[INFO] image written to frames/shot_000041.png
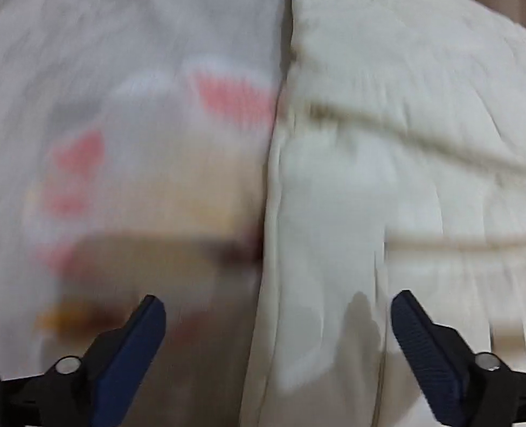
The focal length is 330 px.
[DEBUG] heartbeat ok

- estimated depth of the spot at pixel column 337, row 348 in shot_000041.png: 13.3 cm
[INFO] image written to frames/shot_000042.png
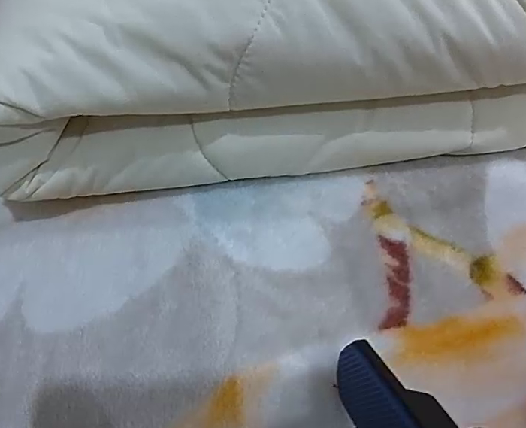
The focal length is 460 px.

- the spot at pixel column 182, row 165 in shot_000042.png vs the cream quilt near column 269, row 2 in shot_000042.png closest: The cream quilt near column 269, row 2 in shot_000042.png
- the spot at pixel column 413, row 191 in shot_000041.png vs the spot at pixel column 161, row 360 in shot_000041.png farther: The spot at pixel column 413, row 191 in shot_000041.png
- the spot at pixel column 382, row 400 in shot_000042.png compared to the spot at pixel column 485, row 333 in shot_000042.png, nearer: The spot at pixel column 382, row 400 in shot_000042.png
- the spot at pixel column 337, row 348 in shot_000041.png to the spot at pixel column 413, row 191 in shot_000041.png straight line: 11.0 cm
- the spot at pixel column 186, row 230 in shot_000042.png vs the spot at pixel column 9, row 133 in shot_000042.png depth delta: 2.7 cm
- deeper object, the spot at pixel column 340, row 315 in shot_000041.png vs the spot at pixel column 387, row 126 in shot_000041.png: The spot at pixel column 387, row 126 in shot_000041.png
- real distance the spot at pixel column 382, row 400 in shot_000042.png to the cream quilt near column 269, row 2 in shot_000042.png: 10.5 cm
